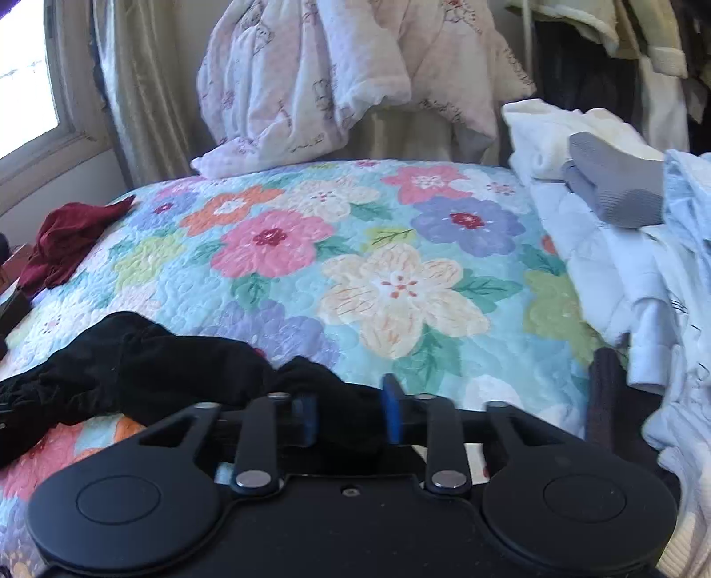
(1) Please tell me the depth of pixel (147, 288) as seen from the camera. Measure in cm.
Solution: about 37.1 centimetres
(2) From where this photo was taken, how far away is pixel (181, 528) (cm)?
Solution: about 4.0 centimetres
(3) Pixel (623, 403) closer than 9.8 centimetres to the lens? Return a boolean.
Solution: false
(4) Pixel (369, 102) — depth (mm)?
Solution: about 547 millimetres
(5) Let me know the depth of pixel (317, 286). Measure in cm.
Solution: about 32.9 centimetres
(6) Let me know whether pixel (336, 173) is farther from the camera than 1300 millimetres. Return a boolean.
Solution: false
